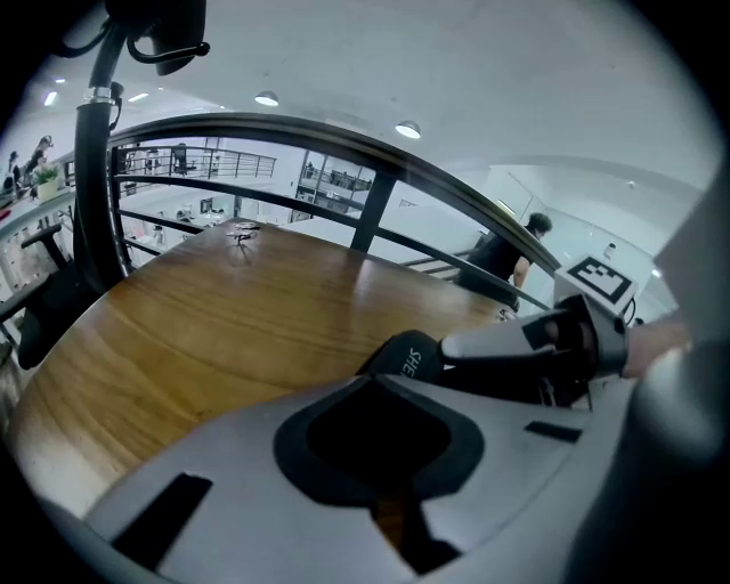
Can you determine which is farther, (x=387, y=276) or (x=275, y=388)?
(x=387, y=276)

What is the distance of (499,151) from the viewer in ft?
6.261

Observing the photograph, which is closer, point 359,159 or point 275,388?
point 275,388

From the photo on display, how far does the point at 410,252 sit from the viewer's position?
7.155 ft

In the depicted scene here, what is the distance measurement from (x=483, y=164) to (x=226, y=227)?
3.937m

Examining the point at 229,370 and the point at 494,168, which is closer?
the point at 229,370

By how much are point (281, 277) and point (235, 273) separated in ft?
0.225

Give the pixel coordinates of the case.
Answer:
(408, 356)

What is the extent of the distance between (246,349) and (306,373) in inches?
2.47

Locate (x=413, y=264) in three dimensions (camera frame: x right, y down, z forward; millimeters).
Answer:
(593, -371, 2233)

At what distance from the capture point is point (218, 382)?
0.351ft

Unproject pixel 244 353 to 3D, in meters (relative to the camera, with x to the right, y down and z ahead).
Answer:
(-0.118, 0.058, 0.138)

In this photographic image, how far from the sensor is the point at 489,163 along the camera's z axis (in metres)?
2.254

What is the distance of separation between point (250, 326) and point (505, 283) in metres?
0.870

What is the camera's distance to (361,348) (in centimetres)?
19.6

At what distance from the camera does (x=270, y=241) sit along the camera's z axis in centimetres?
32.6

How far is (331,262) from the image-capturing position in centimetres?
34.0

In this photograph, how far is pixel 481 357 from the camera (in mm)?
93
